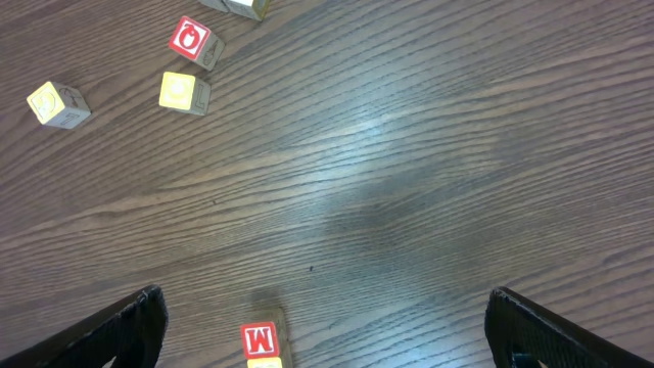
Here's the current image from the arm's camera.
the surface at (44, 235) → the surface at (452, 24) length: 17.5 inches
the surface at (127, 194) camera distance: 12.8 inches
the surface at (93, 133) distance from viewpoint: 13.0 inches
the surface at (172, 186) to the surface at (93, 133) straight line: 4.0 inches
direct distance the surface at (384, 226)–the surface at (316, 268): 2.9 inches
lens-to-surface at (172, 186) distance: 12.6 inches
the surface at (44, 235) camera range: 13.4 inches
